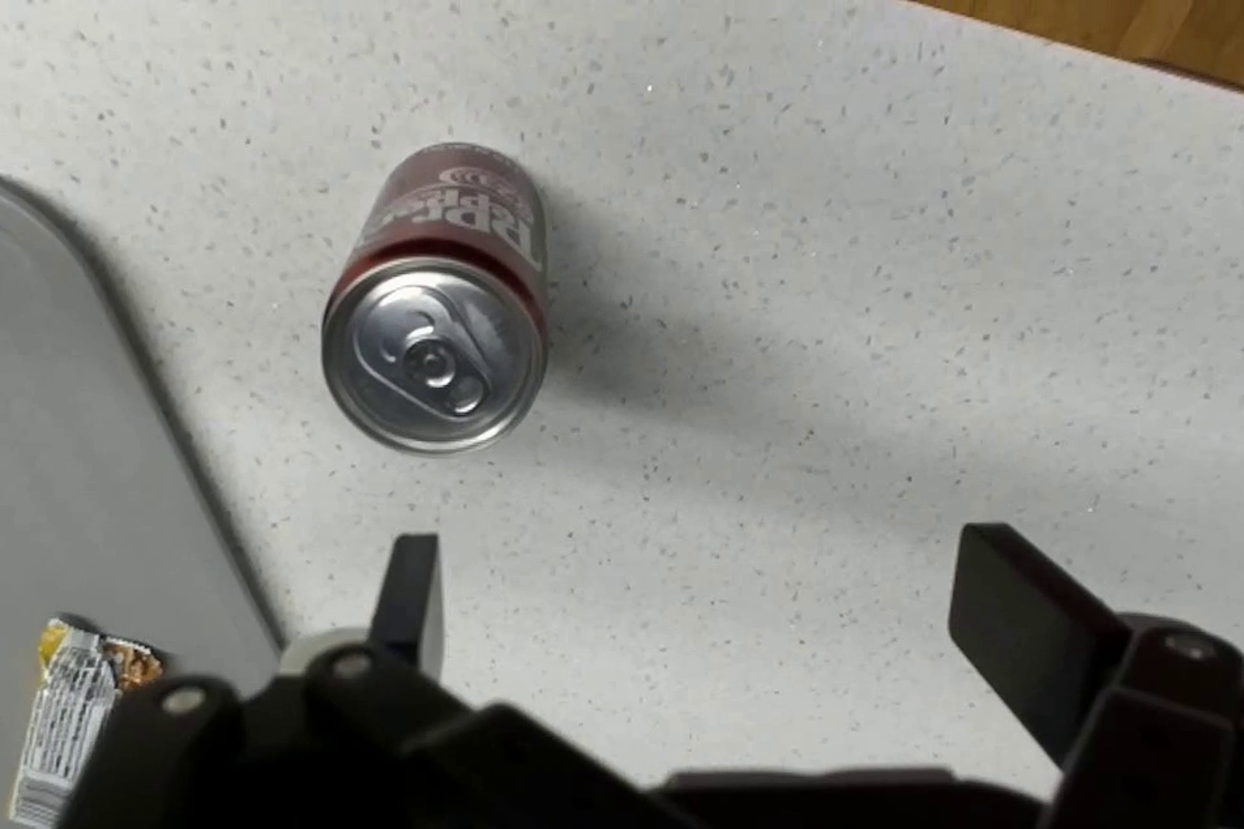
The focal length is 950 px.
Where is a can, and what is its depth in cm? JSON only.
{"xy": [432, 334], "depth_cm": 22.8}
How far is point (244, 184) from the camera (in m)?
0.315
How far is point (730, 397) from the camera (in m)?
0.353
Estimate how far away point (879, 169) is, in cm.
30.9
